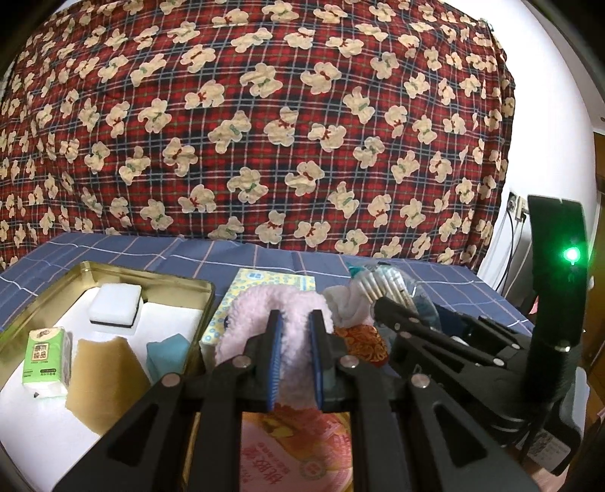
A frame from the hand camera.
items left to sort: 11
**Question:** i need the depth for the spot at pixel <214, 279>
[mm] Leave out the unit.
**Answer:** 335

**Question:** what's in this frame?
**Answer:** A black two-fingered gripper is at a fuzzy pink item among assorted packs on a blue checked cloth, with a gold-rimmed tray on the left and a red plaid bear-print curtain behind.

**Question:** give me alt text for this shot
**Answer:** Robot gripper reaching over small household items in front of a teddy bear plaid curtain.

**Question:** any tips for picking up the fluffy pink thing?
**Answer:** Close the fingers gently around the soft fabric and lift slowly so it doesn't snag nearby packs.

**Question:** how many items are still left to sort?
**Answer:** 11 items

